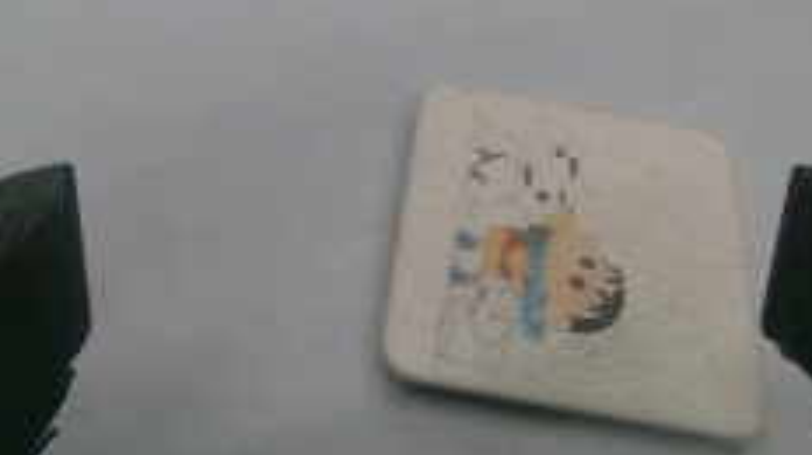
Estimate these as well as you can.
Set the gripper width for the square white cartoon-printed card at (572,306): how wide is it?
Around 5.8 centimetres, I'd say.
